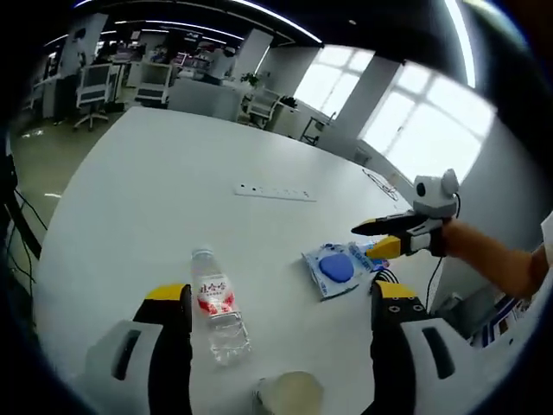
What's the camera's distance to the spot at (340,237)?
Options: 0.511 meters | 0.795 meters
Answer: 0.511 meters
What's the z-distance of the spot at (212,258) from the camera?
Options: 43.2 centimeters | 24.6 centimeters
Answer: 24.6 centimeters
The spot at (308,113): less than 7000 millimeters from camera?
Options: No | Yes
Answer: Yes
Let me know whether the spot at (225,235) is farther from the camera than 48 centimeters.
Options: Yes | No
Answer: No
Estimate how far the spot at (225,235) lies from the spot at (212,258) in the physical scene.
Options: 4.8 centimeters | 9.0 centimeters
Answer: 9.0 centimeters
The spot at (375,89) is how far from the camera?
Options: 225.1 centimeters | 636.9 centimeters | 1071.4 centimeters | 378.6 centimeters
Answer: 225.1 centimeters
